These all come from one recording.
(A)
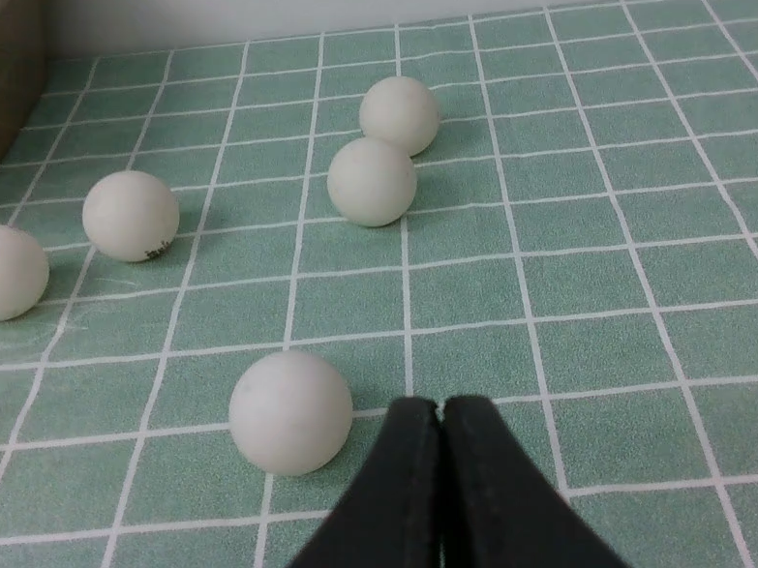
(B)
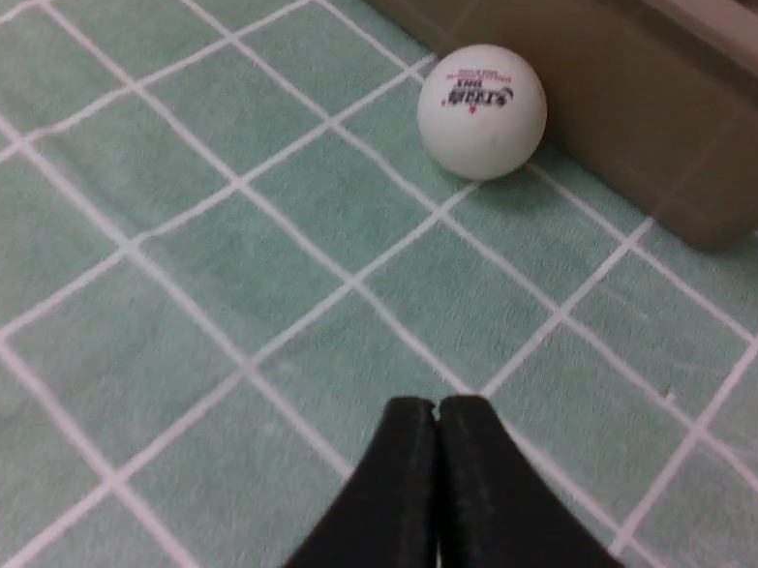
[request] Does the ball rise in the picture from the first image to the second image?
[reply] Yes.
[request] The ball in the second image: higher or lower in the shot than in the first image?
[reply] Higher.
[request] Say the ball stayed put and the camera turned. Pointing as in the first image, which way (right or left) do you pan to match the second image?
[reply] Left.
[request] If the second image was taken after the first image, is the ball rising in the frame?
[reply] Yes.
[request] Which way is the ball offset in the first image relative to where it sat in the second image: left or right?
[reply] Left.
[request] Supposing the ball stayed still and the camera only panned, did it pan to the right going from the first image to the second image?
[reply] No.
